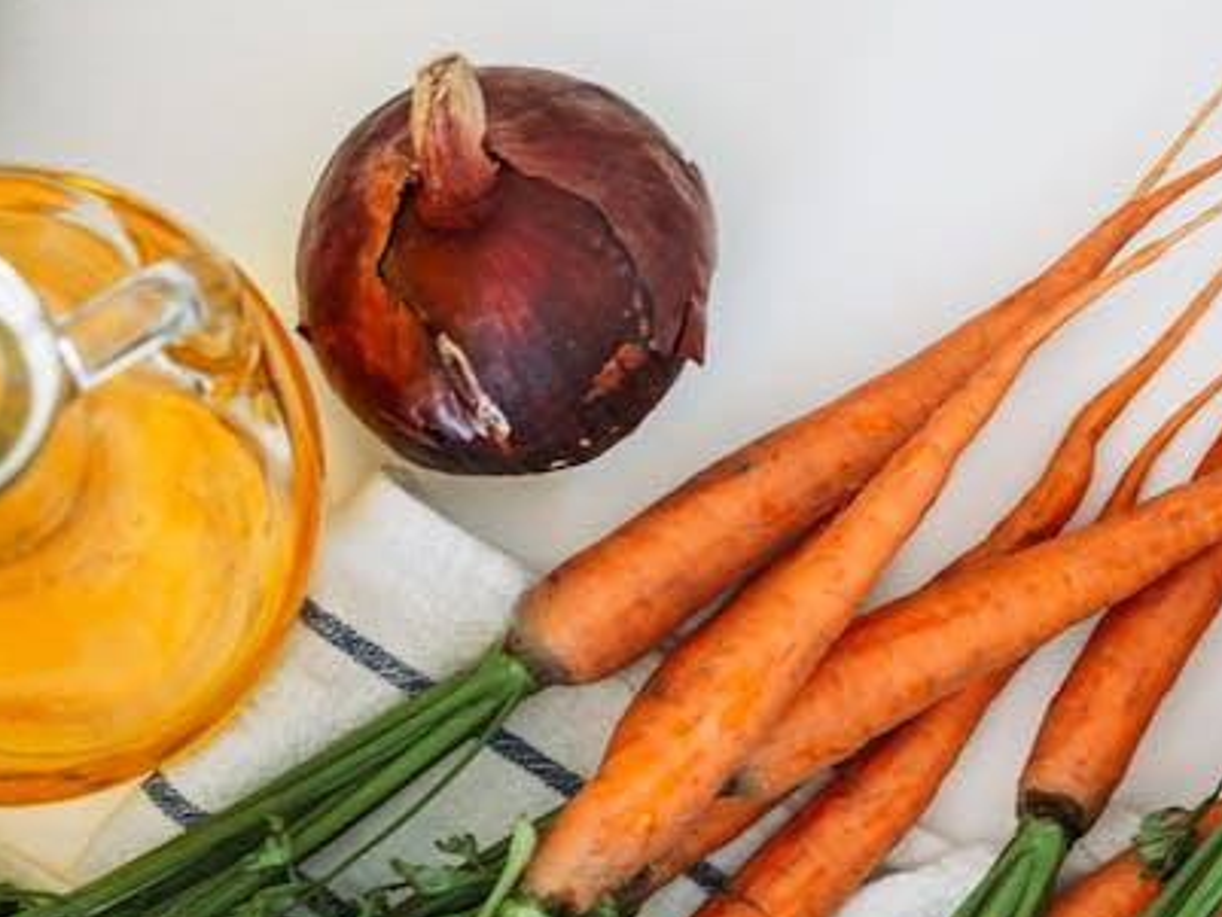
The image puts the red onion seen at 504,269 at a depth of 714 mm.
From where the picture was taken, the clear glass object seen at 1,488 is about 624 mm away.
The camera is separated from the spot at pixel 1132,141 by 778 mm.
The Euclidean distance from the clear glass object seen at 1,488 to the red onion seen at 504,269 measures 127 mm.
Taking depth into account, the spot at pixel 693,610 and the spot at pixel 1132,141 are 129 mm apart.
